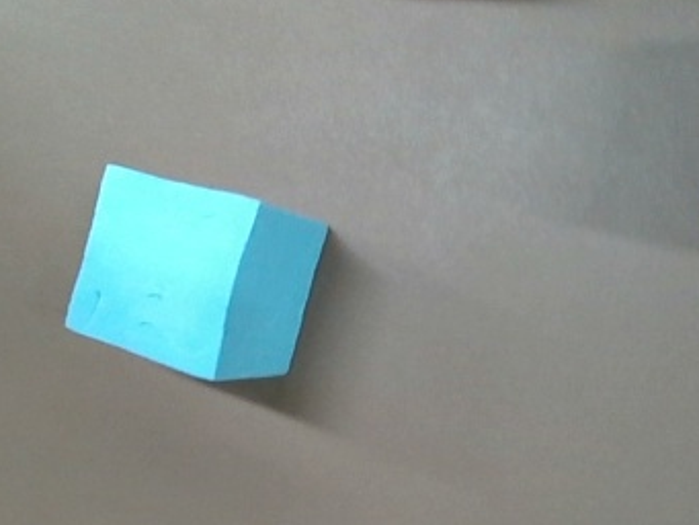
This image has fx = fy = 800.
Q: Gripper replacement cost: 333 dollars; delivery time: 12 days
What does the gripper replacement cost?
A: The gripper replacement costs 333 dollars.
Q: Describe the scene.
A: A light blue, cube-shaped block sits on a plain grey-brown surface, left of centre. It casts a soft shadow to its right and below, and the block has a few small marks on its brightest face. A larger, faint shadow falls across the upper right of the surface.
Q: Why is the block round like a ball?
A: The block isn't round; it has flat faces and straight edges like a cube.
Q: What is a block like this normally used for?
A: Stacking, building or play.
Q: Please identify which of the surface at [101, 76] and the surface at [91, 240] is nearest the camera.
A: The surface at [91, 240].
